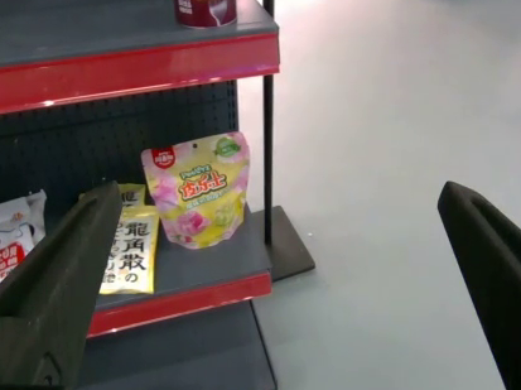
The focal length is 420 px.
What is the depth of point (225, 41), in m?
0.41
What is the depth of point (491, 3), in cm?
287.2
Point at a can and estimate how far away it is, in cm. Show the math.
Position in the image: (194, 10)
Edge pixels: (175, 5), (235, 5)
Span in pixels = 235 - 175 = 60 px
Actual span ≈ 5.9 cm
Depth = focal length × actual span / span in pixels = 420 × 5.9 / 60 = 41.3 cm
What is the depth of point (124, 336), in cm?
107.2
